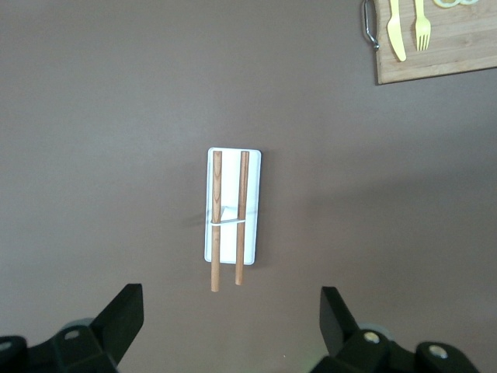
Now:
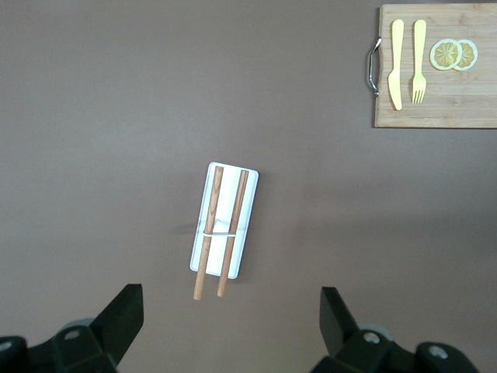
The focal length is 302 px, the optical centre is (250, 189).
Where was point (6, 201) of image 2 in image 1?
[11, 218]
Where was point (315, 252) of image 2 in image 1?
[332, 226]
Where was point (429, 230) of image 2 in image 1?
[450, 186]
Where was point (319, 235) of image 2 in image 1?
[333, 208]
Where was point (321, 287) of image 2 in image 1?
[342, 261]
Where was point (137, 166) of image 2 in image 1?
[134, 164]
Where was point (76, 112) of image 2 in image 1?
[63, 116]
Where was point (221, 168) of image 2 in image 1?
[219, 152]
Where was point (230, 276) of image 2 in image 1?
[246, 262]
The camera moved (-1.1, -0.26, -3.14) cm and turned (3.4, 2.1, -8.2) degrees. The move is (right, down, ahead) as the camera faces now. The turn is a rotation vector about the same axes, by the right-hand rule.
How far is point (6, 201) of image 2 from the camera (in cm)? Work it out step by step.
Same point in image 1: (11, 218)
Lens distortion: small
With the camera's turn undone = (11, 218) rotated by (-3.4, -2.1, 8.2) degrees = (-12, 201)
Parallax in x = -12 - 6 = -18 px
Pixels from centre = -12 - 250 = -262 px
Depth = (focal length * move right - pixels from centre * move ahead) / parallax = (302 * (-1.1) - (-262) * (-3.14)) / (-18) = (-332.2 - 822.68) / (-18) = -1154.88 / (-18) = 64.2 cm
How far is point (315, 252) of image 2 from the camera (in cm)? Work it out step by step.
Same point in image 1: (332, 226)
Lens distortion: small
With the camera's turn undone = (332, 226) rotated by (-3.4, -2.1, 8.2) degrees = (314, 254)
Parallax in y = 254 - 252 = 2 px, too small to triangulate
Estimated depth ≈ 65.2 cm
